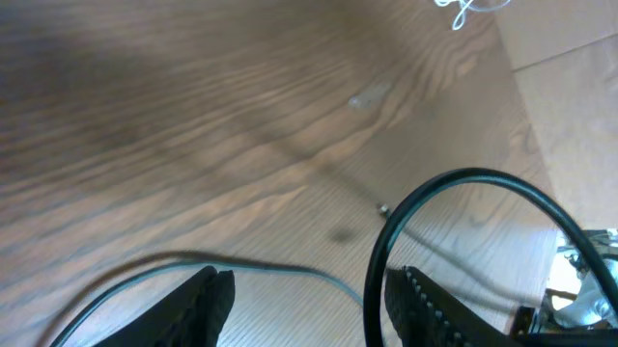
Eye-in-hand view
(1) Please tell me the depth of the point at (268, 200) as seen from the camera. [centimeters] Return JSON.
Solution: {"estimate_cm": 25.3}
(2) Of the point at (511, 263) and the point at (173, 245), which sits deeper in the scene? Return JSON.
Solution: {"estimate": "point at (511, 263)"}
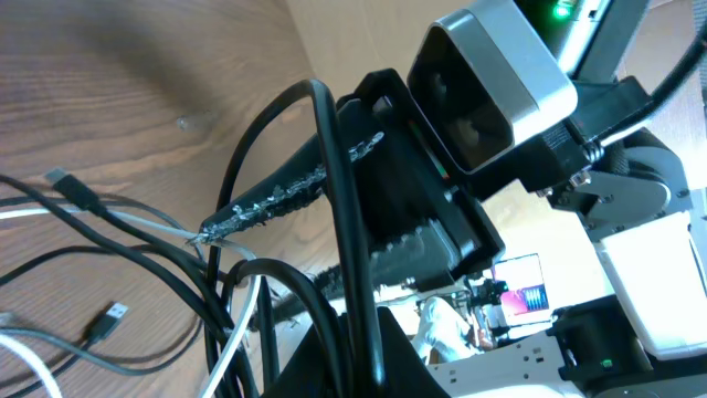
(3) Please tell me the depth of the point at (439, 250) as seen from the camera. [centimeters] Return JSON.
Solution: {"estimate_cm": 14.0}
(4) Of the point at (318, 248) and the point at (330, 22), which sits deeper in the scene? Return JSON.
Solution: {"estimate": "point at (330, 22)"}
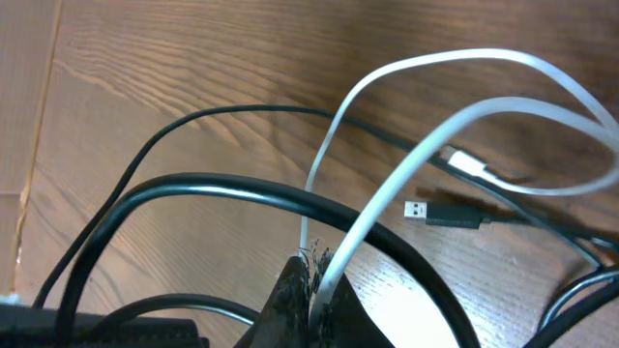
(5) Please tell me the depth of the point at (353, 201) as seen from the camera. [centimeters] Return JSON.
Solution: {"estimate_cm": 22.1}
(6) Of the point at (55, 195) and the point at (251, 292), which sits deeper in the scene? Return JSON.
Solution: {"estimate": "point at (55, 195)"}
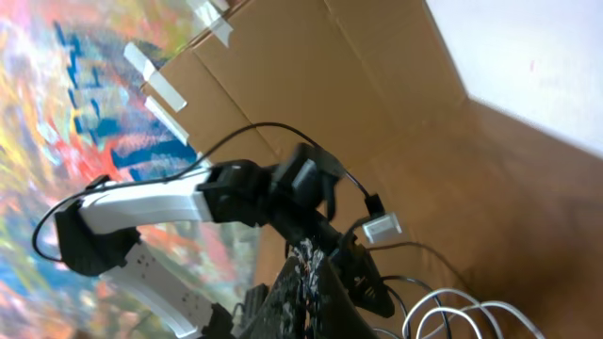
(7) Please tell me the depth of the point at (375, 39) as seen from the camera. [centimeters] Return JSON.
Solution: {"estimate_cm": 87.0}
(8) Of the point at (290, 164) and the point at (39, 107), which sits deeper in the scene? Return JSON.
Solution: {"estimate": "point at (39, 107)"}
